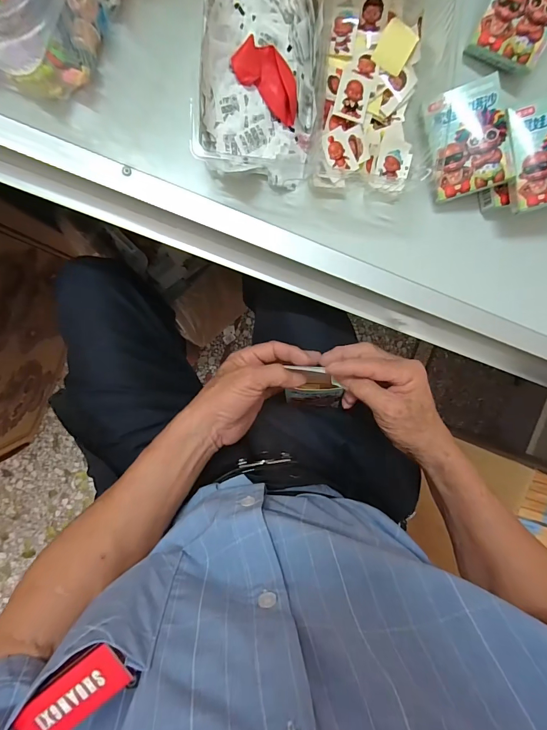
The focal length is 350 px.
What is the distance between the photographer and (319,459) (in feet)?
1.38

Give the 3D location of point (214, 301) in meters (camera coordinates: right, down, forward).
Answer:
(-0.125, -0.135, 0.749)

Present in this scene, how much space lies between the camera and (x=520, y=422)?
1163mm

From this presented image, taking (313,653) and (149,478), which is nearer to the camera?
(313,653)

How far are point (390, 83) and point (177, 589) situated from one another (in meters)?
0.46

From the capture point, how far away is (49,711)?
0.555ft

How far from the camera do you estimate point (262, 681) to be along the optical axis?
167mm

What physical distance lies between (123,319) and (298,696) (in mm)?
431

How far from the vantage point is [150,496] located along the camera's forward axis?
0.33 meters

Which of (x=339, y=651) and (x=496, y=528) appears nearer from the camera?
(x=339, y=651)

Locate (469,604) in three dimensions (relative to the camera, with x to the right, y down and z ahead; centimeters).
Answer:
(11.6, 14.1, 20.8)

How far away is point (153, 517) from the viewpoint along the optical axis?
1.074 feet

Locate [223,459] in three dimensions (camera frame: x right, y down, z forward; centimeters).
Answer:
(-6.0, 11.4, 42.5)

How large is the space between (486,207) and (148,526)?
0.46 m

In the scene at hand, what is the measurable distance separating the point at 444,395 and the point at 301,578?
1.07 m

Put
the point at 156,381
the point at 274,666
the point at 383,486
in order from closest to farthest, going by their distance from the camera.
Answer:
the point at 274,666 < the point at 383,486 < the point at 156,381

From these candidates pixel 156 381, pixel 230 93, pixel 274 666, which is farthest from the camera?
pixel 156 381

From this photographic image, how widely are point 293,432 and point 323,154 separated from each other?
30.1cm

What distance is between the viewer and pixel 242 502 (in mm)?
287

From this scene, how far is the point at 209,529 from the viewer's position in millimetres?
275

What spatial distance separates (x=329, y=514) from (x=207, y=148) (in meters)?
0.34

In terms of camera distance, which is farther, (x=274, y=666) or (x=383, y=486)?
(x=383, y=486)

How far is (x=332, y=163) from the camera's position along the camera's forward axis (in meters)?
0.33
